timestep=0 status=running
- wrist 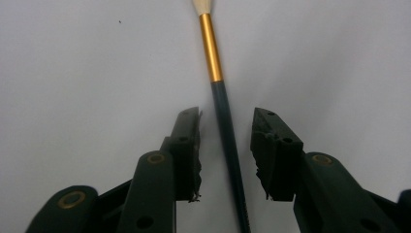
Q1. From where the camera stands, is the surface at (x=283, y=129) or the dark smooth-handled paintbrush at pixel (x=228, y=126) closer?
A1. surface at (x=283, y=129)

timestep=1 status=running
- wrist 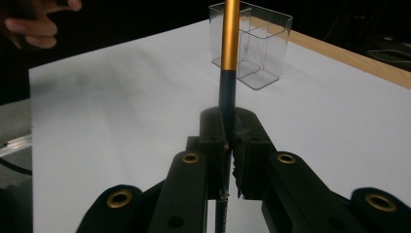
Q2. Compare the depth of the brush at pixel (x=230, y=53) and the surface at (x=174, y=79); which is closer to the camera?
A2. brush at pixel (x=230, y=53)

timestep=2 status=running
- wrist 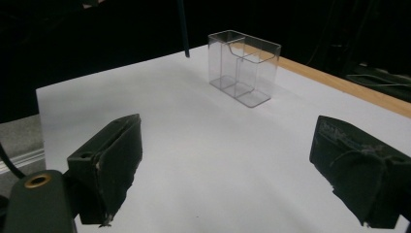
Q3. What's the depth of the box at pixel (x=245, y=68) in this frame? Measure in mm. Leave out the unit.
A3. 346

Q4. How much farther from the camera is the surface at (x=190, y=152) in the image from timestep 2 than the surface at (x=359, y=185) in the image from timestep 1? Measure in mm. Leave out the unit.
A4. 87

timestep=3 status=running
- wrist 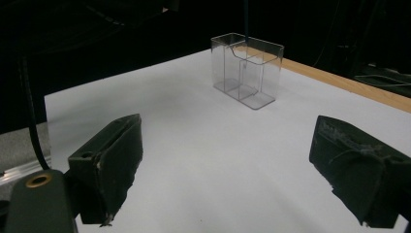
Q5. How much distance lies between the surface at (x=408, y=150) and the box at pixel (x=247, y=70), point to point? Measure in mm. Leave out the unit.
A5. 242

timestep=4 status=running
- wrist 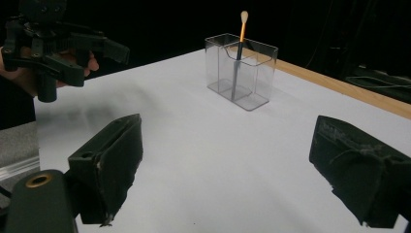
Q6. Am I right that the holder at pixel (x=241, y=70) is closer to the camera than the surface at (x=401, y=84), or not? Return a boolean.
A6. True

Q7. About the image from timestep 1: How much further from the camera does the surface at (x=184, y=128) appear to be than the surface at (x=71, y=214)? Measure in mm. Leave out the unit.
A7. 76

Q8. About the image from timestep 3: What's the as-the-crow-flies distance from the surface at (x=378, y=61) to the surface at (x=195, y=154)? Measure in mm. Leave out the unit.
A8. 2209

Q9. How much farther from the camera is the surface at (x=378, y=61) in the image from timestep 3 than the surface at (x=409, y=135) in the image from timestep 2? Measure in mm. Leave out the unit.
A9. 1503

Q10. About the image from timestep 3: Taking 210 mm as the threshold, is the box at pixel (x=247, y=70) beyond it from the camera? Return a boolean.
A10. True

